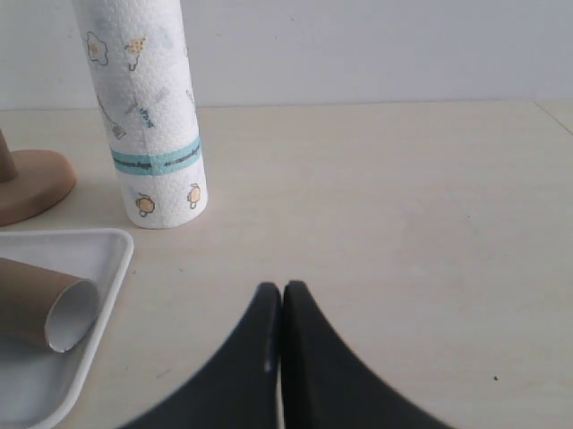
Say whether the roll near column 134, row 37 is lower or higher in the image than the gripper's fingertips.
Higher.
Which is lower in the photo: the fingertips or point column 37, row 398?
Point column 37, row 398.
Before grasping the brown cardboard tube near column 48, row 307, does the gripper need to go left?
Yes.
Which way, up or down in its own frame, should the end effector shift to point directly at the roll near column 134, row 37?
Up.
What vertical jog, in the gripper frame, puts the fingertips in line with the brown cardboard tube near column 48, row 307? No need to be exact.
11 cm down.
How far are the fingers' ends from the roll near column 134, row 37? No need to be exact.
28 cm.
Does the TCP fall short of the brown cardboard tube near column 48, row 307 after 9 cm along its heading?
Yes.
